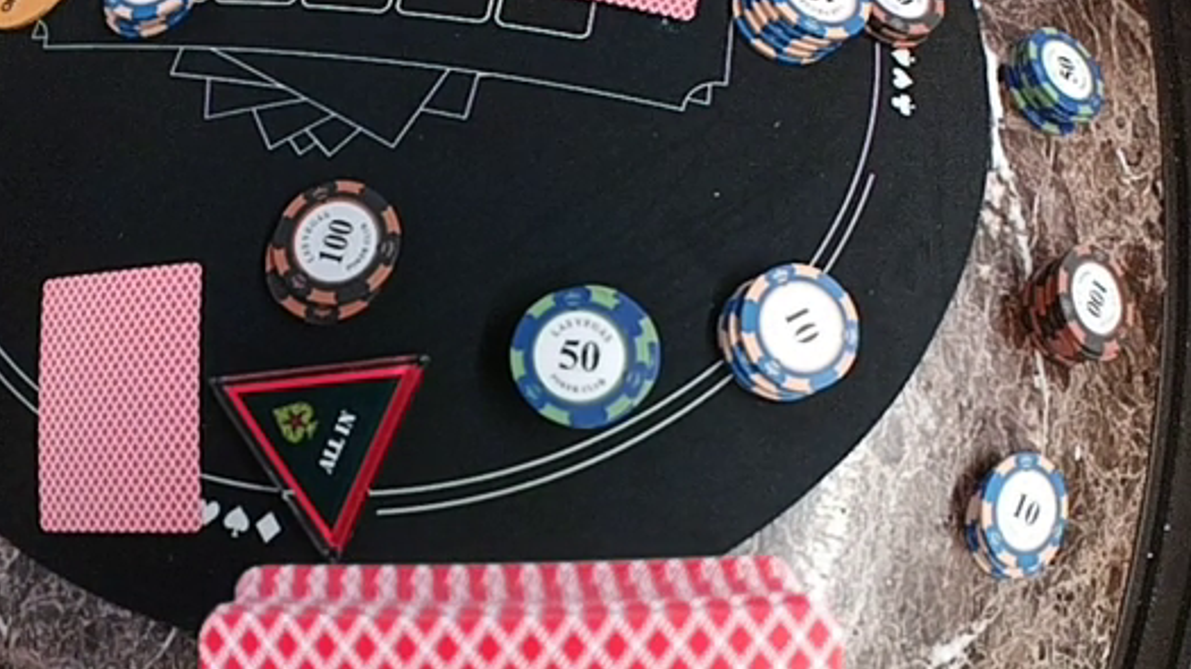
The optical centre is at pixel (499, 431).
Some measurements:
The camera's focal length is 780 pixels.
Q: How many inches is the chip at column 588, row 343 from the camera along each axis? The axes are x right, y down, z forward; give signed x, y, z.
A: (1.0, -1.0, 8.7)
